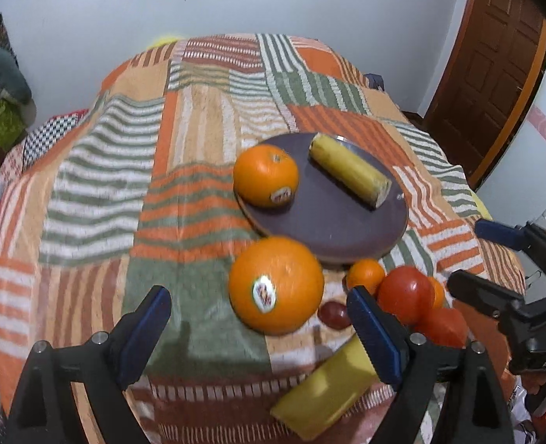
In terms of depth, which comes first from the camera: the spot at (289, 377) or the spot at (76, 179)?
The spot at (289, 377)
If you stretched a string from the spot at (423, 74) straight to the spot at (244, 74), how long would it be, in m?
1.957 m
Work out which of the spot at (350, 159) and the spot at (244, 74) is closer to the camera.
The spot at (350, 159)
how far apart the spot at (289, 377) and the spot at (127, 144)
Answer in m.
0.324 m
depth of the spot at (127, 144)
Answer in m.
0.268 m
